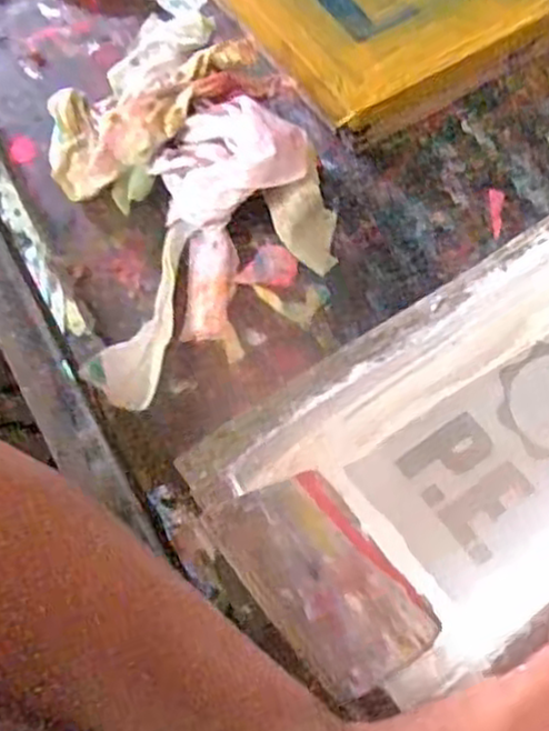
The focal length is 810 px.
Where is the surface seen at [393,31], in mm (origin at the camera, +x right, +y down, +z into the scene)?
(99, -267, 649)

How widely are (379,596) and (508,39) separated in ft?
1.534

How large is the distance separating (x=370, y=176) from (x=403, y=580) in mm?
328

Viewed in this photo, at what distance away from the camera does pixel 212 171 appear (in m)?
0.566

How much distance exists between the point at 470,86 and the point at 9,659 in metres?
0.545

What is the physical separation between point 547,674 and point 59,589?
0.679 ft

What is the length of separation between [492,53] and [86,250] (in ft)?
1.185

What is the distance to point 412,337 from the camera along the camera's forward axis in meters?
0.515

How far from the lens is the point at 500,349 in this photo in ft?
1.805

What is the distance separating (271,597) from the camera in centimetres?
40.8

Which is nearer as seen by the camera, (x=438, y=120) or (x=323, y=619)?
(x=323, y=619)

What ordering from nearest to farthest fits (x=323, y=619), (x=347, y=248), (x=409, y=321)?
1. (x=323, y=619)
2. (x=409, y=321)
3. (x=347, y=248)

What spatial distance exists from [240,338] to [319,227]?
106mm

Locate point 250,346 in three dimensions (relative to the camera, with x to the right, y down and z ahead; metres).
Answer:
(-0.013, -0.013, 0.575)

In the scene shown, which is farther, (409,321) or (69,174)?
(69,174)

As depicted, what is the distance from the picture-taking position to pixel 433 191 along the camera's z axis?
0.630m

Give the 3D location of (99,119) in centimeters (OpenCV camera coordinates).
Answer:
(-11.9, -17.4, 60.9)

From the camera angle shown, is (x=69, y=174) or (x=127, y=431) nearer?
(x=127, y=431)

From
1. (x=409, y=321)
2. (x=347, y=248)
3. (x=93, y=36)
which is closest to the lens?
(x=409, y=321)

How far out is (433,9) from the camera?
26.56 inches

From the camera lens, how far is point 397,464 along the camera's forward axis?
20.38 inches

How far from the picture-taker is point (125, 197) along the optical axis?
0.604m

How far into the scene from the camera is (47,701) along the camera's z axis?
1.071 ft
